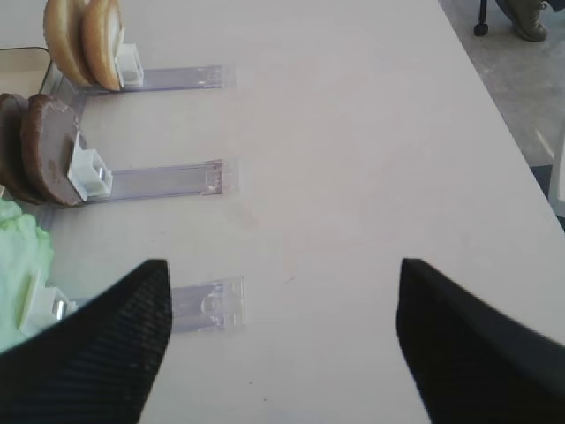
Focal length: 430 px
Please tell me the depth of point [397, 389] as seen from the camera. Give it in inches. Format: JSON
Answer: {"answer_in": 12}
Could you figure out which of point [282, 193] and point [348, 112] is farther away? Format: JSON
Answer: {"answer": "point [348, 112]"}
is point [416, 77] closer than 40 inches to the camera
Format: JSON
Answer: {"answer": true}
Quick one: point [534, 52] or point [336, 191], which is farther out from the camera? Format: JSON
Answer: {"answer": "point [534, 52]"}
